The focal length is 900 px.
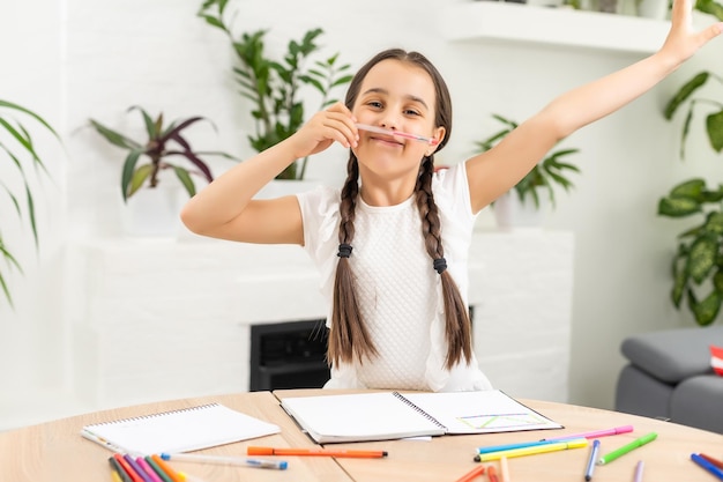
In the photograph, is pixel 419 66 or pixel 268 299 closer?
pixel 419 66

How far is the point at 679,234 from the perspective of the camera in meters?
4.05

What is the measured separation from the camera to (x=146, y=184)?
2.75 m

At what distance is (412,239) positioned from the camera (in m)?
1.62

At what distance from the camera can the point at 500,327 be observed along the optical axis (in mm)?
3291

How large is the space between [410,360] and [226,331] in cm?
126

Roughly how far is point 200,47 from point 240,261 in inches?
28.4

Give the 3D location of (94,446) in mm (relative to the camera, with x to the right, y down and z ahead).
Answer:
(-331, 255, 1119)

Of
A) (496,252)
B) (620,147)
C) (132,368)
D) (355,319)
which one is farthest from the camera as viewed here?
(620,147)

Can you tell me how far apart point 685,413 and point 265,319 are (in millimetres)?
1299

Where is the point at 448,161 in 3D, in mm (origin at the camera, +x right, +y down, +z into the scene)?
(328, -300, 3398)

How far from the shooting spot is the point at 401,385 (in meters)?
1.57

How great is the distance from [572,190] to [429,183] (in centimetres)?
218

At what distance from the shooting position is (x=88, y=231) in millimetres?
2783

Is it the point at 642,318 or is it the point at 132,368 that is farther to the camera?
the point at 642,318

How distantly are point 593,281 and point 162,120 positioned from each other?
6.69 feet

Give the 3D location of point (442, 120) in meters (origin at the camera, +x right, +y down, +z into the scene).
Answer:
(0.15, -0.23, 1.70)

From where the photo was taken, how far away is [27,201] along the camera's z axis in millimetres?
2701

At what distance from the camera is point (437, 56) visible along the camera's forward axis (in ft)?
11.0

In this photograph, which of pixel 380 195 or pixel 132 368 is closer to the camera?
pixel 380 195

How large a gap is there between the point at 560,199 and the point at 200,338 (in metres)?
1.73

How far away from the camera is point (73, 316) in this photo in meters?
2.76

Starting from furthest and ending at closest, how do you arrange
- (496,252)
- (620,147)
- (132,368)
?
(620,147) → (496,252) → (132,368)
